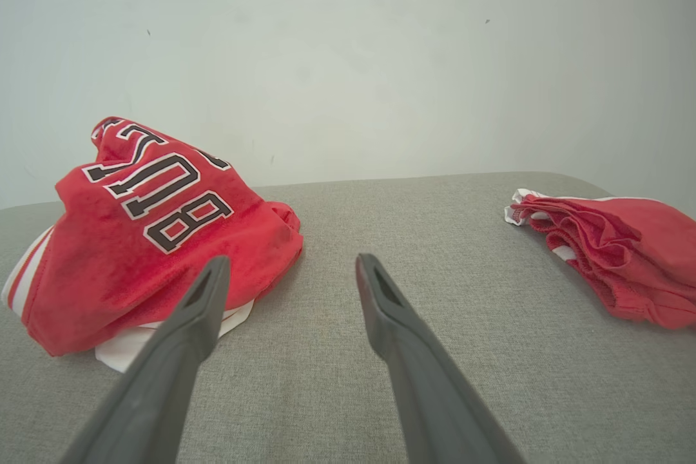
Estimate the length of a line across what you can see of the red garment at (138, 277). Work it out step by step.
Real size ≈ 15.9 cm
Opposite edges: (91, 347), (219, 159)
Size in the image = √((219 − 91)² + (347 − 159)²) = 227 px
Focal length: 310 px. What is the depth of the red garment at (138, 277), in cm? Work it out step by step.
Distance = focal length × real size ÷ size in the image = 310 × 15.9 ÷ 227 = 21.7 cm
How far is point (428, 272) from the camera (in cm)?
26.1
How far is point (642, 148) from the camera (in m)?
0.537
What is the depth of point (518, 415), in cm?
16.9
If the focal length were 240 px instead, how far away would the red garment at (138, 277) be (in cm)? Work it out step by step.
Distance = focal length × real size ÷ size in the image = 240 × 15.9 ÷ 227 = 16.8 cm
